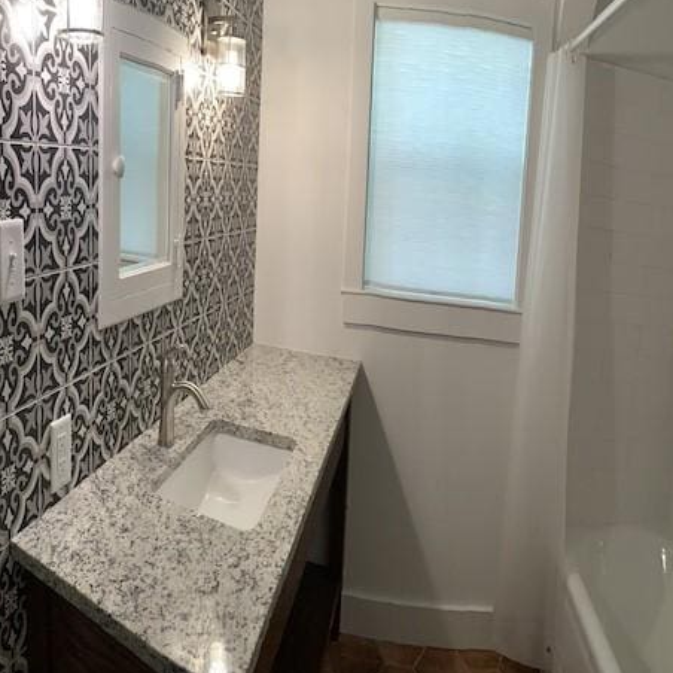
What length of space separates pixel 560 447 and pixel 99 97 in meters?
1.63

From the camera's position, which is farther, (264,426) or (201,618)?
(264,426)

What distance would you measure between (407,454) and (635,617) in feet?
2.95

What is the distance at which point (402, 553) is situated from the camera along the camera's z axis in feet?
7.88

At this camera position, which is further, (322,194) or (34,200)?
(322,194)

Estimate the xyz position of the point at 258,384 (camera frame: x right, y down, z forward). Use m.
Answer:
(-0.25, 0.15, 2.01)

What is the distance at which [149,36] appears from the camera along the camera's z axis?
139 cm

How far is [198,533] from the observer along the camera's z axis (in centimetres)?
118

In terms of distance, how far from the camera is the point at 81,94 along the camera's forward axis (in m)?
1.15

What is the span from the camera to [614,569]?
2.31m

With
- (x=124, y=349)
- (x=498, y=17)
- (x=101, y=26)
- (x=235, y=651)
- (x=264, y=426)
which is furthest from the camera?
(x=498, y=17)

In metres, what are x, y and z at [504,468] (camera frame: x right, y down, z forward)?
(0.60, 0.47, 2.32)

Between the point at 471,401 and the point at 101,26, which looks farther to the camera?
the point at 471,401

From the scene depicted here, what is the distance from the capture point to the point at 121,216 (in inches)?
53.1

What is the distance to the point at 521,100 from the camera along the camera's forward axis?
2135 millimetres

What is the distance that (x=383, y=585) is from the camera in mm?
2424

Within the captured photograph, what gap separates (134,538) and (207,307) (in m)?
0.89

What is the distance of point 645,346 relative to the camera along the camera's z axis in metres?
2.35

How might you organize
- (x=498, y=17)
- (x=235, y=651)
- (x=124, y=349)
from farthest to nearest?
1. (x=498, y=17)
2. (x=124, y=349)
3. (x=235, y=651)

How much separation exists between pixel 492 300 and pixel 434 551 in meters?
0.95

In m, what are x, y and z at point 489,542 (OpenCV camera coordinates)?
(0.56, 0.75, 2.37)

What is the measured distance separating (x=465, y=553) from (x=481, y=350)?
759 mm

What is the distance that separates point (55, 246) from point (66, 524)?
49 cm
